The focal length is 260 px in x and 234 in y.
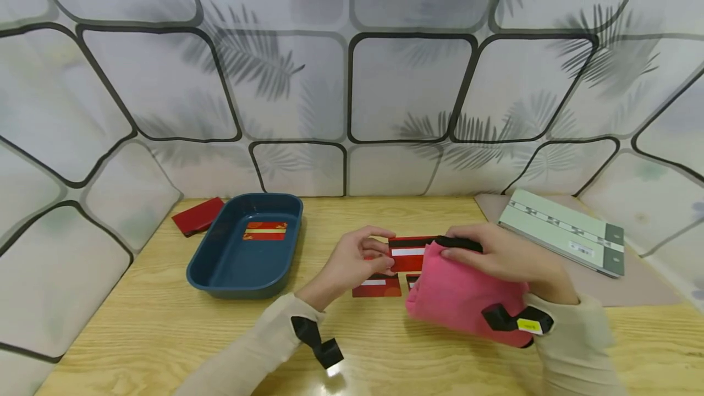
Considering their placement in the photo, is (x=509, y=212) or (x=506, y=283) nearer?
(x=506, y=283)

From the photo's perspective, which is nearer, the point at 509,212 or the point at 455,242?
the point at 455,242

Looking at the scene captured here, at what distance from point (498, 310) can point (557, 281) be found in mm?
74

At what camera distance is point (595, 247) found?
0.516 metres

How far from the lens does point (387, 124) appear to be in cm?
48.6

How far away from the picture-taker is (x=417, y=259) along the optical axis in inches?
14.45

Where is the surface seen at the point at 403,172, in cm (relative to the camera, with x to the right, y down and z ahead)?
(11.5, -6.0, 57.6)

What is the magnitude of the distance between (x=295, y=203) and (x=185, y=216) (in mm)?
241

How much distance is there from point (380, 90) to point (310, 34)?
0.139 metres

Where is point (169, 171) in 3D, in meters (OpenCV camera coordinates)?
(-0.384, -0.062, 0.558)

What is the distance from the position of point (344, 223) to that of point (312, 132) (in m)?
0.226

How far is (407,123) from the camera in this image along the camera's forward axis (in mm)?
487

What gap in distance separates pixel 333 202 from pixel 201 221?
29.0cm

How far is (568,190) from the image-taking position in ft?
2.107

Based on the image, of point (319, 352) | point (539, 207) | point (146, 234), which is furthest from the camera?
point (539, 207)

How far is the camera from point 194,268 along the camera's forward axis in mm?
429

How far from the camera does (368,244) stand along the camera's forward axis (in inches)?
15.43

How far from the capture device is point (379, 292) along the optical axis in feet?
1.520

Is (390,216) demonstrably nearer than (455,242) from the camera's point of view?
No

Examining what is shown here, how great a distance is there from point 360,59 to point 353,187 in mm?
293

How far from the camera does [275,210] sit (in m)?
0.564

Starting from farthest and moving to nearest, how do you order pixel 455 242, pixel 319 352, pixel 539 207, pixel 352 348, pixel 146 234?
pixel 539 207 → pixel 146 234 → pixel 352 348 → pixel 455 242 → pixel 319 352

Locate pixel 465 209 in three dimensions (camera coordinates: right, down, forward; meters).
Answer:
(0.268, 0.030, 0.619)
